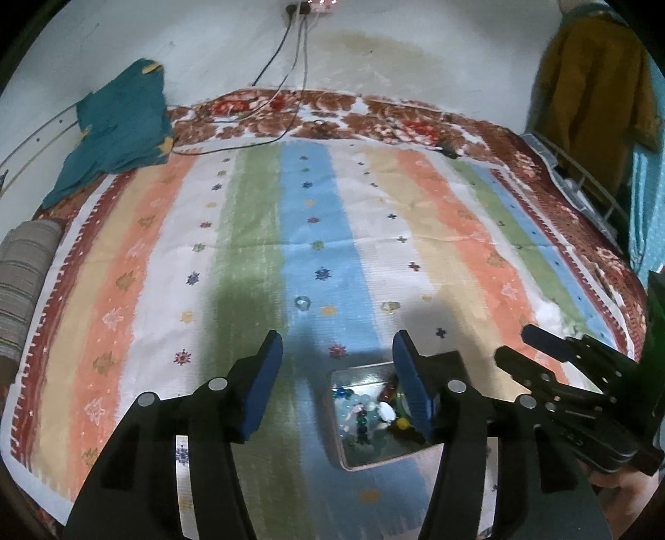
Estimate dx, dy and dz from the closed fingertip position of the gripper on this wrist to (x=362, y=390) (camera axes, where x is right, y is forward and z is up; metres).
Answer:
(0.029, 0.130, -0.093)

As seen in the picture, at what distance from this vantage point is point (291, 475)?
0.619 ft

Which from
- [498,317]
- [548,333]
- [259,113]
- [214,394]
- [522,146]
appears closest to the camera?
[214,394]

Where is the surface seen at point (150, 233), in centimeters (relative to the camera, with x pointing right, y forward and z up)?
(-33.1, 36.1, 7.2)

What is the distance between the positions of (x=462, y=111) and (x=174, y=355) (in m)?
1.295

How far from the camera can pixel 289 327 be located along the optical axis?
30.2cm

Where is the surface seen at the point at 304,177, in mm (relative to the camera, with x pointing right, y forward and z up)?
(-69, 514, 205)

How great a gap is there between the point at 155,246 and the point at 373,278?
0.357m

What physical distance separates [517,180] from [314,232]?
0.880m

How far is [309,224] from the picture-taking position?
422 millimetres

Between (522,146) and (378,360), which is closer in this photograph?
(378,360)

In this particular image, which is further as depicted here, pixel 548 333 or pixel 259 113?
pixel 259 113

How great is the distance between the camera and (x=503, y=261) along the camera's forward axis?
1.423 ft

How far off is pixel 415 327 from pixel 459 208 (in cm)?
34.9

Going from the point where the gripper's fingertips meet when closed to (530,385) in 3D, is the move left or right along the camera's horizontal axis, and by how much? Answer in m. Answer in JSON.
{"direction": "right", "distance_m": 0.126}

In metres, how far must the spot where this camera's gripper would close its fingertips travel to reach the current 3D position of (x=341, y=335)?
0.180

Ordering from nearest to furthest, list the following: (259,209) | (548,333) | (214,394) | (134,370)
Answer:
1. (214,394)
2. (548,333)
3. (134,370)
4. (259,209)

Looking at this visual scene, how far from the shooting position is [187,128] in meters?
0.621

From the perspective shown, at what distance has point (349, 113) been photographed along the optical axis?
76.9 centimetres

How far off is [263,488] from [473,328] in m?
0.338

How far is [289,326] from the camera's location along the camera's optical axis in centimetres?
30.3

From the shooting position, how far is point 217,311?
298mm

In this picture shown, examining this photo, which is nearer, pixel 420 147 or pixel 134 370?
pixel 134 370

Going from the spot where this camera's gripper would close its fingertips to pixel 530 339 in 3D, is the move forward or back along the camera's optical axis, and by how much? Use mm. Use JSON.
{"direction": "forward", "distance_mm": 39}

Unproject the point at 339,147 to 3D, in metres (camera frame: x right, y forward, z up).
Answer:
(0.008, 0.640, 0.346)

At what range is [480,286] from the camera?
1.260 feet

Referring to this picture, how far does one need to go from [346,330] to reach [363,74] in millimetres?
943
